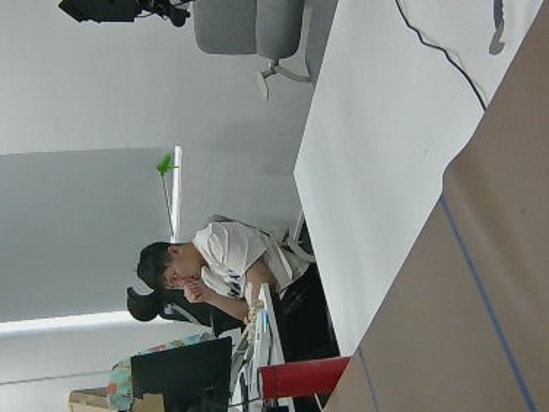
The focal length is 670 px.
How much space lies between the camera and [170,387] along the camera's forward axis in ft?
7.150

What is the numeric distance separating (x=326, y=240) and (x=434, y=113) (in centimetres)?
62.1

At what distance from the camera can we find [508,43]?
824mm

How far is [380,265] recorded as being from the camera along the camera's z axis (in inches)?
50.58

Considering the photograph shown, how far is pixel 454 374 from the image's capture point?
2.646 feet

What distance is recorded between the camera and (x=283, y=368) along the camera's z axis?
1.324m

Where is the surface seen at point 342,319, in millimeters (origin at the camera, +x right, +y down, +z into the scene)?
(151, 252, 1514)

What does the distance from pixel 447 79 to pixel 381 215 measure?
345 mm

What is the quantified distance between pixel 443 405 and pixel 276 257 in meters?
1.850

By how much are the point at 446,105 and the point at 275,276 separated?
1745 millimetres

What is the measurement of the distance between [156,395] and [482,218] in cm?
166.5

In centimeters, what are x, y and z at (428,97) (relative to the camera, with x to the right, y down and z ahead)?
(24.0, -17.0, 104.9)

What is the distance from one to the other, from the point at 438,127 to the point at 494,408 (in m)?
0.447

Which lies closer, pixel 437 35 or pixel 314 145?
pixel 437 35

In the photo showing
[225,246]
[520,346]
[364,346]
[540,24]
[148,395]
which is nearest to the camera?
[540,24]

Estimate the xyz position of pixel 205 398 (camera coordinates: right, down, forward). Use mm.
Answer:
(-227, 629, 2235)

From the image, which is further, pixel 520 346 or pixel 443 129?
pixel 443 129

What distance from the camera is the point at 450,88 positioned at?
0.981m

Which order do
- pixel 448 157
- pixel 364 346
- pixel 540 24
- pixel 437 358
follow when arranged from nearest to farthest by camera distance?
pixel 540 24
pixel 437 358
pixel 448 157
pixel 364 346

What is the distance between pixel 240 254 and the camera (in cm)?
265.1

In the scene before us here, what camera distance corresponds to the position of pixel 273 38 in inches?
105.11

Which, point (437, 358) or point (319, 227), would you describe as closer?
point (437, 358)

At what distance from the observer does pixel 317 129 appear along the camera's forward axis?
1.613 metres
